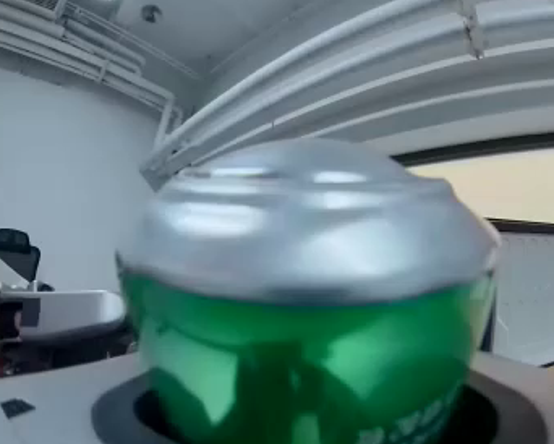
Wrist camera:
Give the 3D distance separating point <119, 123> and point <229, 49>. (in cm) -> 144.6
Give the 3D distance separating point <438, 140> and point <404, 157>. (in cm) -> 26.9
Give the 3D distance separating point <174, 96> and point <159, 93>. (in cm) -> 17.0
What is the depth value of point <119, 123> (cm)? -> 239.6
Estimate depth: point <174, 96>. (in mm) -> 2557
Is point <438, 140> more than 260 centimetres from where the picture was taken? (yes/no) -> No
